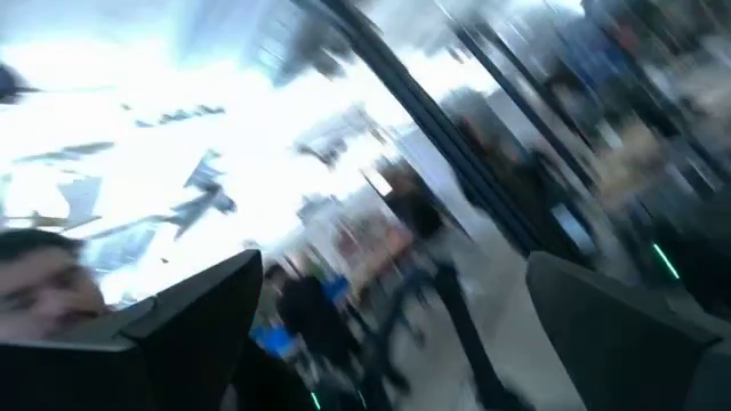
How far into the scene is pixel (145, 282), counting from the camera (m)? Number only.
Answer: 3.73
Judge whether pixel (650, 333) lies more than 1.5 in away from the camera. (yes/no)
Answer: Yes.
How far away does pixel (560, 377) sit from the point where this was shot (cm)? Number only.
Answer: 209
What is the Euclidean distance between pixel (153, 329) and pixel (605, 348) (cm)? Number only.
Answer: 9
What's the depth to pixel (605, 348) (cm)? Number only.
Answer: 8
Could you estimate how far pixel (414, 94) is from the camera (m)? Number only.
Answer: 0.57
